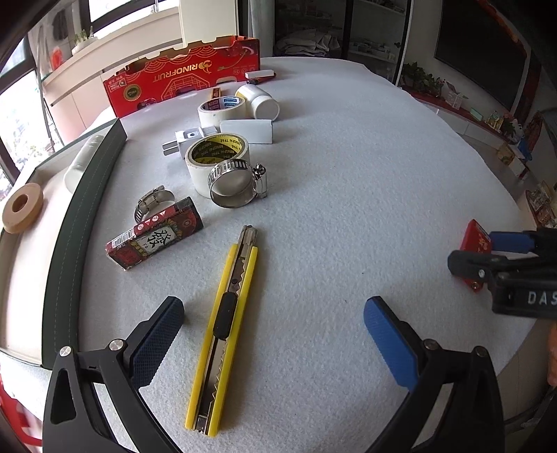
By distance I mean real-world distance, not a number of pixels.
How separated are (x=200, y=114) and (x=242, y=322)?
0.202 m

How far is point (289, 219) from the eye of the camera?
14.5 cm

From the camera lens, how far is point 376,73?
1109 millimetres

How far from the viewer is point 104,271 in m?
0.121

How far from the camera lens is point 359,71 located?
43.1 cm

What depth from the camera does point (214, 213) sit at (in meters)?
0.148

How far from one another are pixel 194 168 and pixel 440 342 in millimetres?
203

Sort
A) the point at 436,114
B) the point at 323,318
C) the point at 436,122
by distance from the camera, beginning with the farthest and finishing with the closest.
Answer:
the point at 436,114 > the point at 436,122 > the point at 323,318

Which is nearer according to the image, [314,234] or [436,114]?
[314,234]

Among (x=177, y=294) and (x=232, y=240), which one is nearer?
(x=177, y=294)

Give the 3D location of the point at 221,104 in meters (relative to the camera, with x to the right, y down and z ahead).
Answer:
(-0.062, -0.159, 0.213)

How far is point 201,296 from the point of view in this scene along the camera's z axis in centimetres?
11.6

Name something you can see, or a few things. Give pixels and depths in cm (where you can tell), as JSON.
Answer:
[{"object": "green tray", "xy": [70, 244]}, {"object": "white counter", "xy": [348, 181], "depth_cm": 16.7}, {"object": "yellow utility knife", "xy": [226, 319], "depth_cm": 10.0}, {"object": "dark patterned box", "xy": [155, 239], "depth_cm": 12.0}]

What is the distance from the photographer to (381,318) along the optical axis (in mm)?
87

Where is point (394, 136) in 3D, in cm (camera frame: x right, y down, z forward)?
(15.4, -12.9, 21.8)

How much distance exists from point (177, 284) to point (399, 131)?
0.308 m

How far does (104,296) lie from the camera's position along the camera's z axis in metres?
0.111

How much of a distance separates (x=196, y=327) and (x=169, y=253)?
0.053 meters
